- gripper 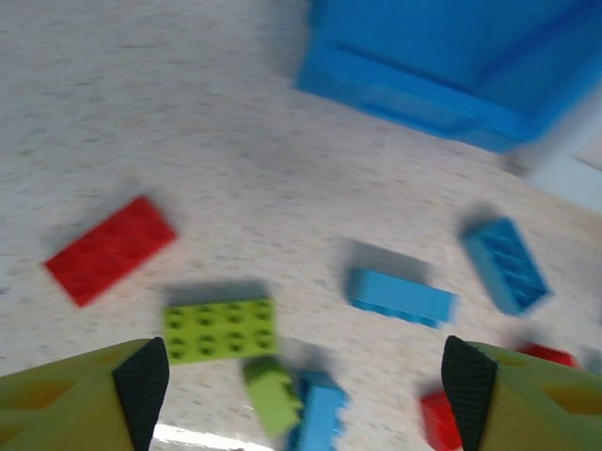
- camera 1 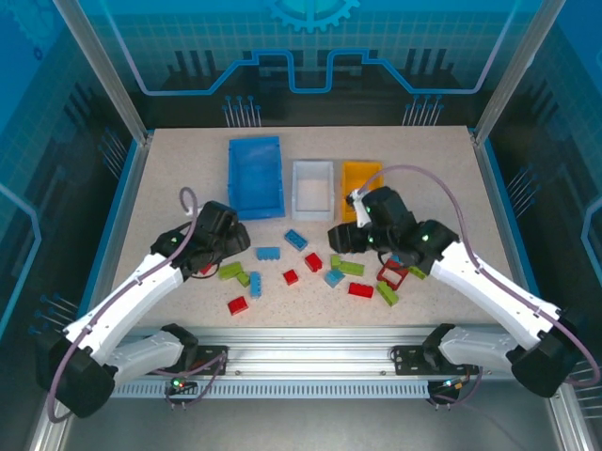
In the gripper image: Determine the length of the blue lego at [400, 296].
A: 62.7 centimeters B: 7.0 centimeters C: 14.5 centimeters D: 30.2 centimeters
B
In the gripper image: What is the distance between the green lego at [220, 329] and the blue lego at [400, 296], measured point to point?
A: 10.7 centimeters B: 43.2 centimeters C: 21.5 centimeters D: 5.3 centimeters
A
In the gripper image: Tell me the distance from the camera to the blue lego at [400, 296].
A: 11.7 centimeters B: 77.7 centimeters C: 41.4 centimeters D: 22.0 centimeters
D
